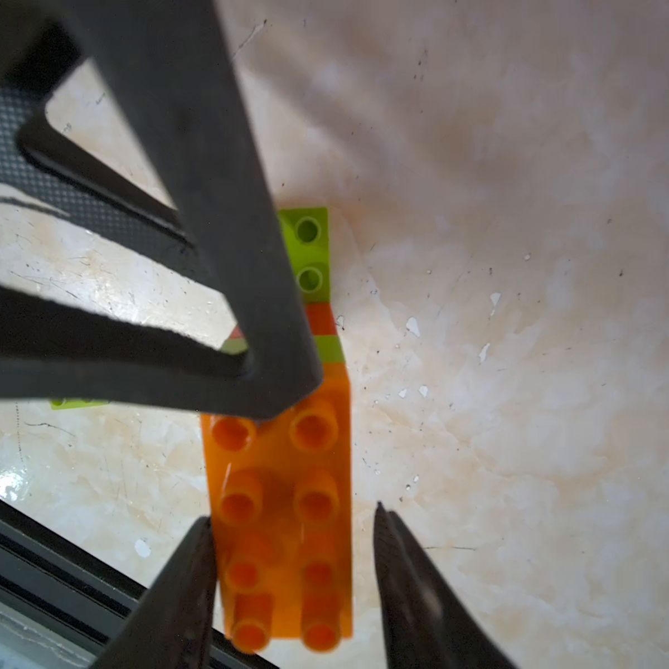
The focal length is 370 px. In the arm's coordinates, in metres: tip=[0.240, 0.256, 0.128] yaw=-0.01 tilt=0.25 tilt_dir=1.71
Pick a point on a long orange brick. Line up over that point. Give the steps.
Long orange brick: at (282, 521)
Where the gripper would land: (297, 535)
Offset right in the image ≈ -0.003 m
Offset up in the image ≈ 0.012 m
Image right, in the arm's axes = (cos(yaw), sin(yaw)) = (cos(-0.01), sin(-0.01)) = (1.000, -0.010)
Image up, in the arm's axes = (-sin(yaw), cos(yaw)) = (0.010, 1.000)
Move = offset right × image right + offset up × image up = -0.003 × (1.000, -0.010) + 0.012 × (0.010, 1.000) = (-0.003, 0.012) m
Goal = tip + move = (0.240, 0.256) + (-0.003, 0.012) = (0.237, 0.268) m
Distance to move = √((-0.003)² + 0.012²) = 0.012 m
Already lined up (within 0.02 m)? 0.012 < 0.02, so yes
